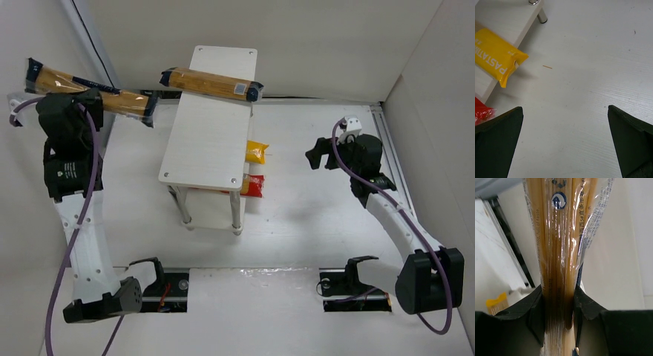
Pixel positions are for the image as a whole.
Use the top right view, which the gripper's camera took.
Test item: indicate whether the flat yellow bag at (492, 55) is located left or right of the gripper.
Left.
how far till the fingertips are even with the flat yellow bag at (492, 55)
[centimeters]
16.9 cm.
